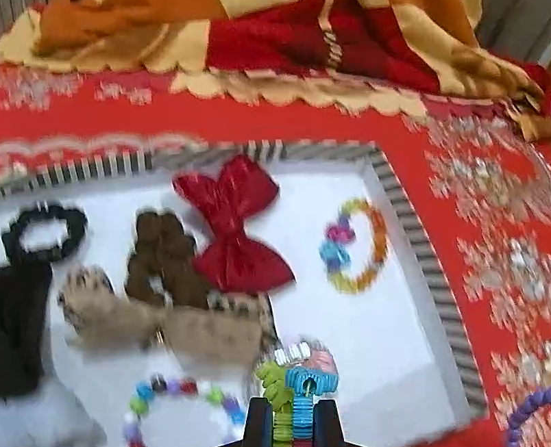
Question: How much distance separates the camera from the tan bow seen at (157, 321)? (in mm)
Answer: 228 millimeters

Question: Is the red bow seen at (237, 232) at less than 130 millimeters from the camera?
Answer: no

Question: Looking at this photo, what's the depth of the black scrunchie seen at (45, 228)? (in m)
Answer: 0.28 meters

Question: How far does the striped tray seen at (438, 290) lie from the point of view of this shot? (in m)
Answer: 0.28 meters

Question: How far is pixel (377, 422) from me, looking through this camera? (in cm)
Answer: 24 centimeters

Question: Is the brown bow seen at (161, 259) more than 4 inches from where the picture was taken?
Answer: yes

